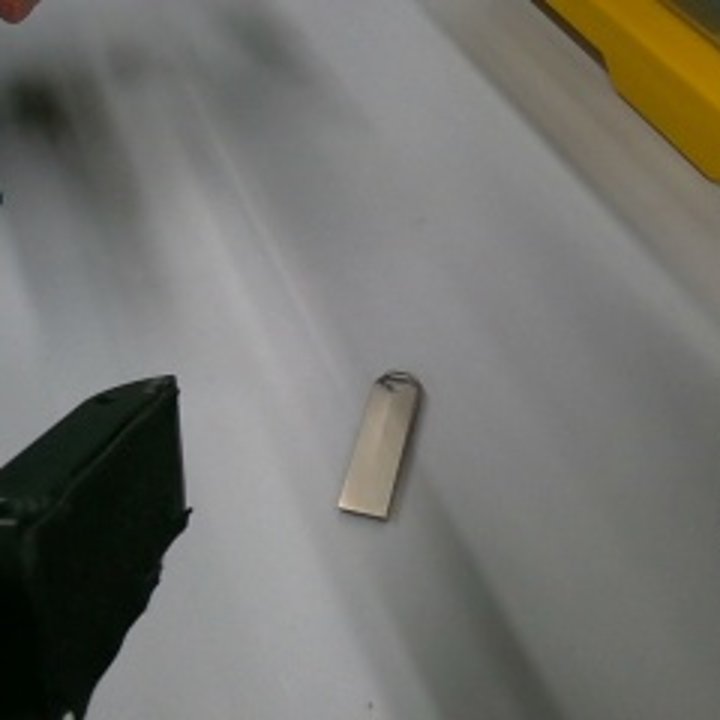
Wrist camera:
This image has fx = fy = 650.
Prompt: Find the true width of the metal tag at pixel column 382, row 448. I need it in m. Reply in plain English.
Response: I'd put it at 0.013 meters.

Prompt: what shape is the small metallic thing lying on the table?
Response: it's a thin, flat, elongated rectangle with a loop at one end.

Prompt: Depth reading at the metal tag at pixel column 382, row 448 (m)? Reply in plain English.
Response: Approximately 0.167 meters.

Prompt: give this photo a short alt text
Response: small metal object on a pale, shiny surface

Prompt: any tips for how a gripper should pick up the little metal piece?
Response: pinch it gently across its narrow sides

